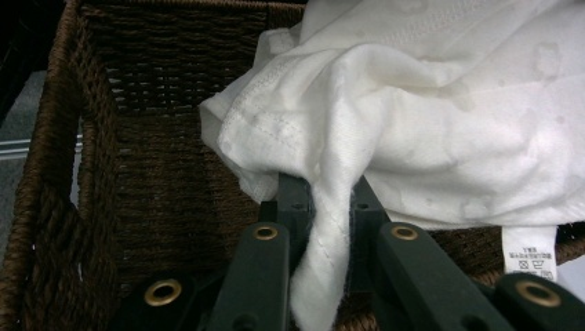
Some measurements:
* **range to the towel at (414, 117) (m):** 0.095
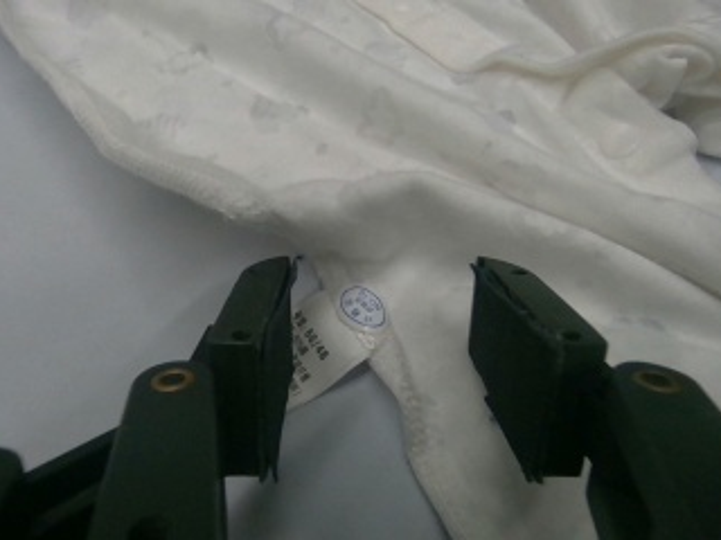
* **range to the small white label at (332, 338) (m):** 0.090
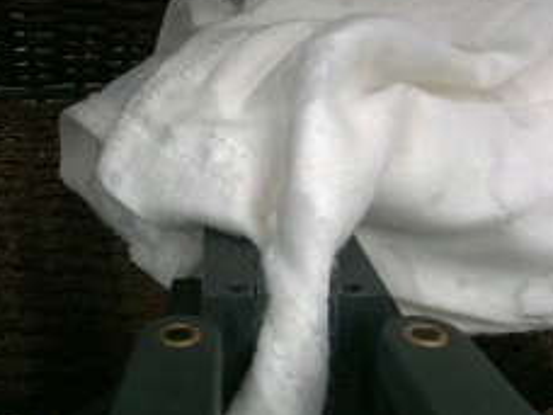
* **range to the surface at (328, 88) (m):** 0.090
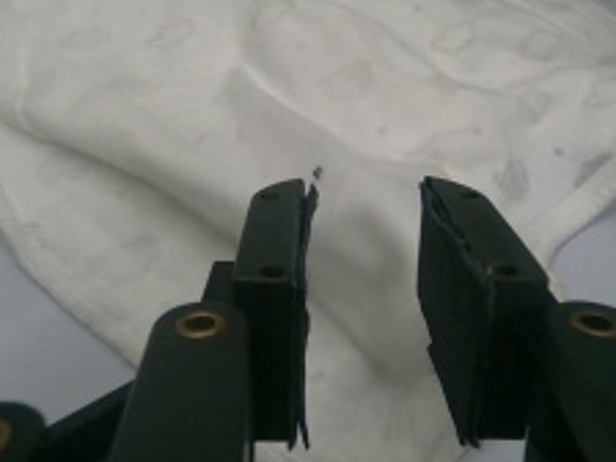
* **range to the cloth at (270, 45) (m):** 0.215
